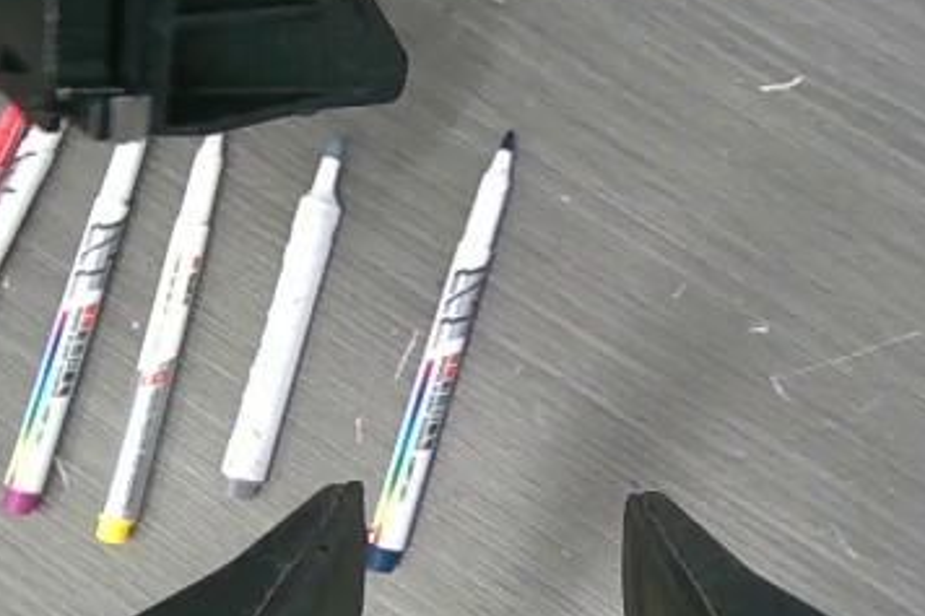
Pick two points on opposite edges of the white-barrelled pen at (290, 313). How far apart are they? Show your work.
Actual size ≈ 10.9 cm
Opposite edges: (237, 494), (340, 145)
Size in the image = √((340 - 237)² + (494 - 145)²) = 364 px
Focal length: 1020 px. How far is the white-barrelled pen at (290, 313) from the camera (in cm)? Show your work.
Depth = focal length × actual size / size in the image = 1020 × 10.9 / 364 = 30.5 cm
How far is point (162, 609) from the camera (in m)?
0.10
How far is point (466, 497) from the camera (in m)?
0.30
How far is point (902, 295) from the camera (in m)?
0.29
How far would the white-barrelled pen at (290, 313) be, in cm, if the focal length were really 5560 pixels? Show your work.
Depth = focal length × actual size / size in the image = 5560 × 10.9 / 364 = 166.5 cm
